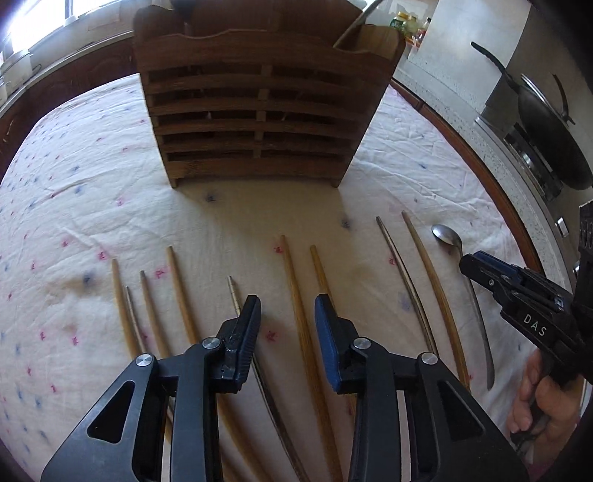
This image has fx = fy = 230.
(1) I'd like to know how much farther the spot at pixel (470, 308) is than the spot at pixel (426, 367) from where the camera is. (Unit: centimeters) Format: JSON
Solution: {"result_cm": 9.0}
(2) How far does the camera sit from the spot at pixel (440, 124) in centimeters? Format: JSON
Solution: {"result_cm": 32.9}
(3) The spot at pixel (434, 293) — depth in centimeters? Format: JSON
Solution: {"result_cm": 15.3}
